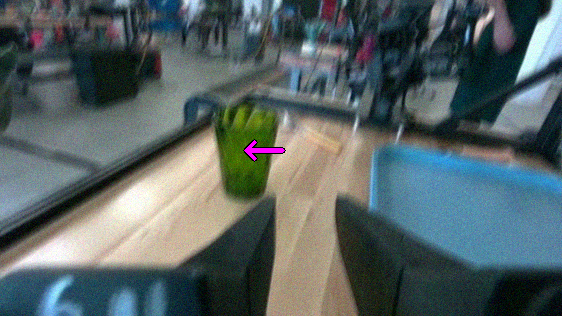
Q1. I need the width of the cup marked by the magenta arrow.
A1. roughly 0.074 metres

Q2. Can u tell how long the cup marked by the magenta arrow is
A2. roughly 0.136 metres

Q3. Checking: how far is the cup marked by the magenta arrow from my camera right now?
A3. roughly 0.368 metres

